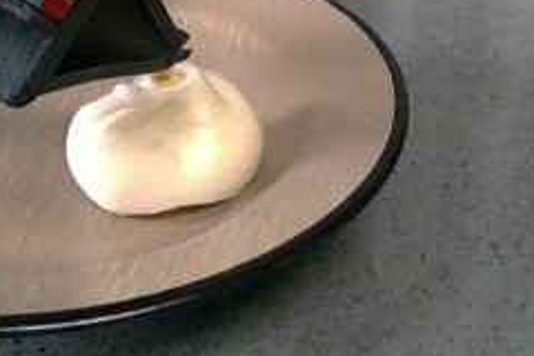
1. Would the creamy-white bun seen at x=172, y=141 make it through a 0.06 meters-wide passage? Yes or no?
Yes.
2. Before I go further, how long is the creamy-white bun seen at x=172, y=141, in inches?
Approximately 2.2 inches.
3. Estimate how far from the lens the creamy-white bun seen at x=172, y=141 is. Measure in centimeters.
25.4 centimeters or so.
